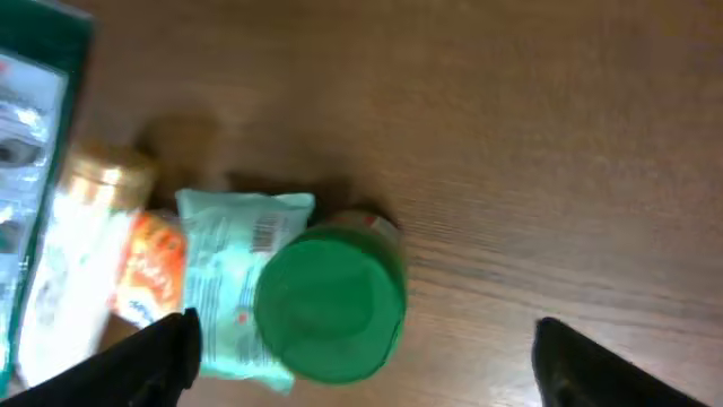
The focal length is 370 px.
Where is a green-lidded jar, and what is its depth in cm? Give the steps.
Position in the image: (330, 310)
Endpoints: (330, 218), (330, 383)
Apparent span = 383 - 218 = 165 px
Actual span ~ 7.2 cm
Depth = focal length * actual span / apparent span = 370 * 7.2 / 165 = 16.1 cm
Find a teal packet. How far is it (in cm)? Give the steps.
Position in the image: (240, 225)
Endpoints: (239, 379), (245, 193)
Apparent span = sqrt((245 - 239)**2 + (379 - 193)**2) = 186 px
Actual span ~ 11.2 cm
Depth = focal length * actual span / apparent span = 370 * 11.2 / 186 = 22.3 cm
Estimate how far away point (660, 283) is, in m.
0.210
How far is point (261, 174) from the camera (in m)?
0.241
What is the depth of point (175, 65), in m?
0.241
